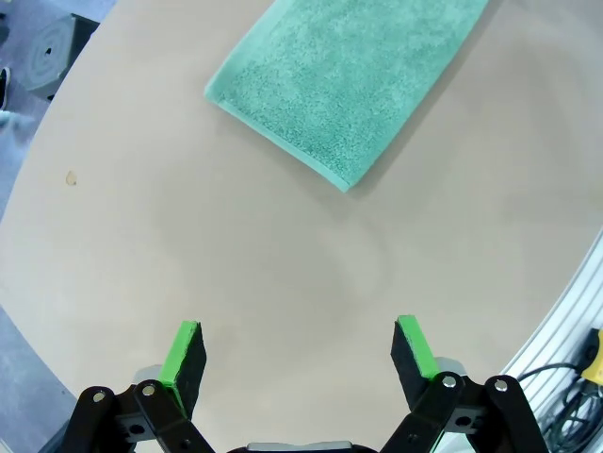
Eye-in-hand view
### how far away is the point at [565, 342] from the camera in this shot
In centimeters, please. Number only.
39.9

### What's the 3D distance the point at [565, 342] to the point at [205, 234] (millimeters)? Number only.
538

